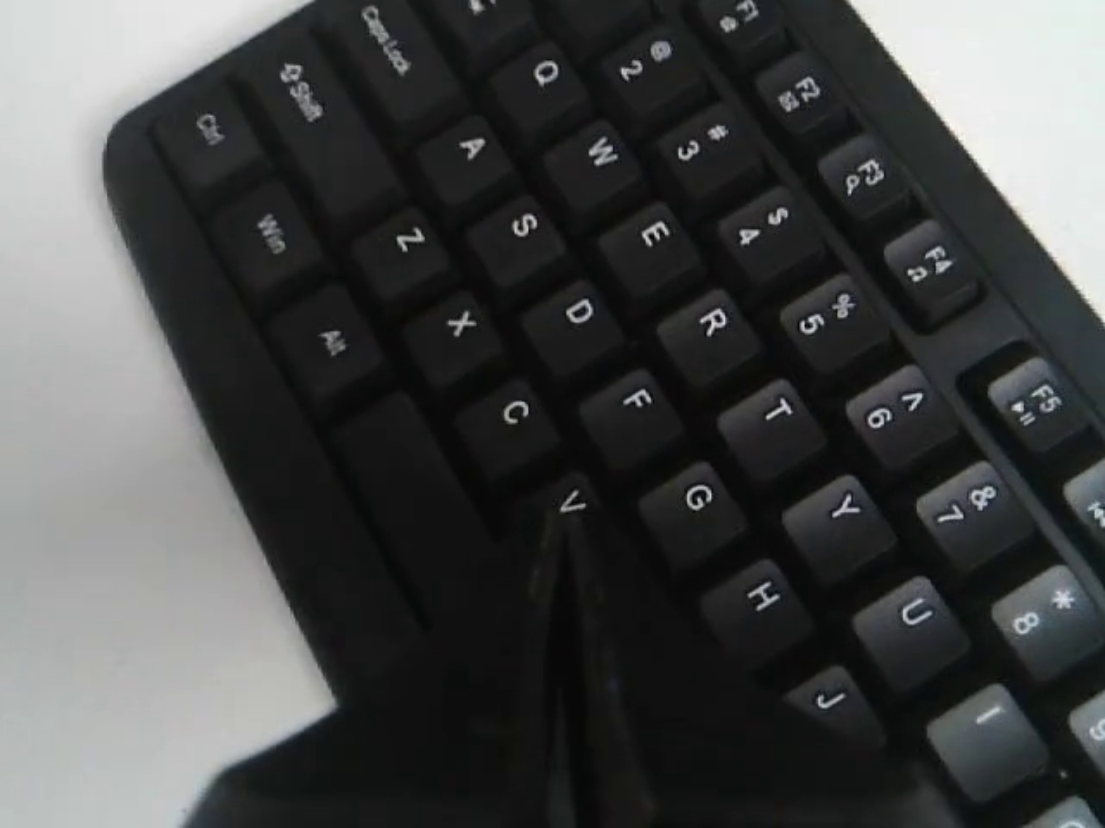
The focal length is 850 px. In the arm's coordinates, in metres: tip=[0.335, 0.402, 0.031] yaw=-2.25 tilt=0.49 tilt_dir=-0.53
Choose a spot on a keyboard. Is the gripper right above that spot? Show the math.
Keyboard: at (691, 330)
Spot straight below the gripper: (567, 601)
Error right in the picture ≈ 0.021 m
Error up in the picture ≈ 0.045 m
Picture right, in the arm's axes = (cos(yaw), sin(yaw)) = (cos(-2.25), sin(-2.25)) = (-0.628, -0.778)
Picture up, in the arm's axes = (-sin(yaw), cos(yaw)) = (0.778, -0.628)
Move = error right * picture right + error up * picture up = 0.021 * (-0.628, -0.778) + 0.045 * (0.778, -0.628) = (0.022, -0.045) m
Goal = tip + move = (0.335, 0.402) + (0.022, -0.045) = (0.357, 0.357) m
Distance to move = sqrt(0.022^2 + (-0.045)^2) = 0.050 m
Lined up (within 0.02 m)? 0.050 >= 0.02, so no
